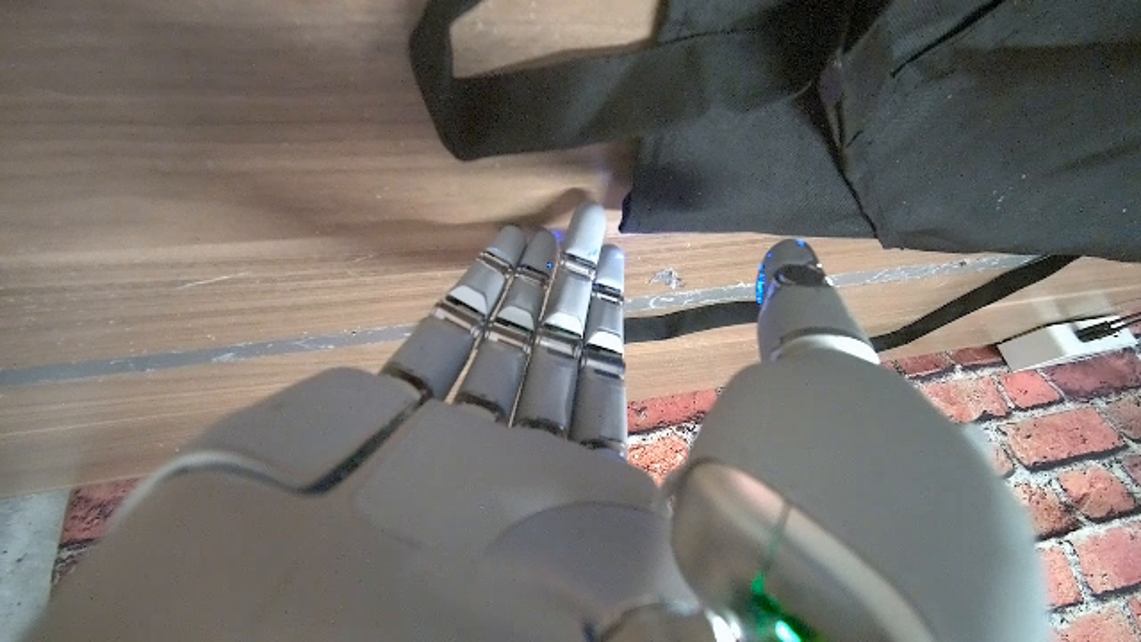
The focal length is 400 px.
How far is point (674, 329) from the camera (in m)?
0.274
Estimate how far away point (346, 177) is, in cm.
13.0
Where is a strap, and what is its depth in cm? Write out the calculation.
Pixel: (612, 97)
Edge pixels: (418, 80), (812, 80)
Span in the image = 812 - 418 = 394 px
Actual span ≈ 11.6 cm
Depth = focal length · actual span / span in the image = 400 · 11.6 / 394 = 11.8 cm
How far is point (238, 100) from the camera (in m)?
0.104
